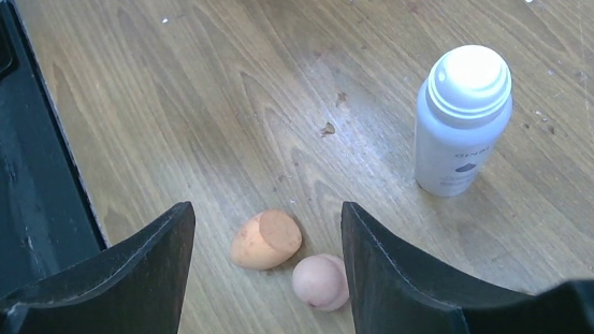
### is the white bottle more right than the gripper fingers
Answer yes or no.
yes

### Depth to the white bottle, please. Use inches.
approx. 6.7 inches

